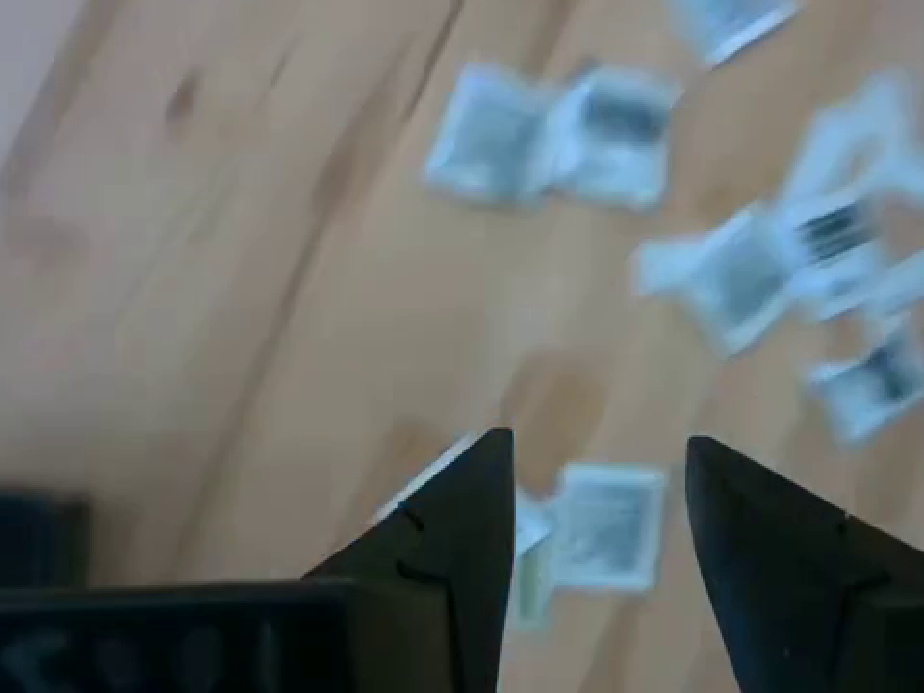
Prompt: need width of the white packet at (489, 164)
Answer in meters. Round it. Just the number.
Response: 0.05

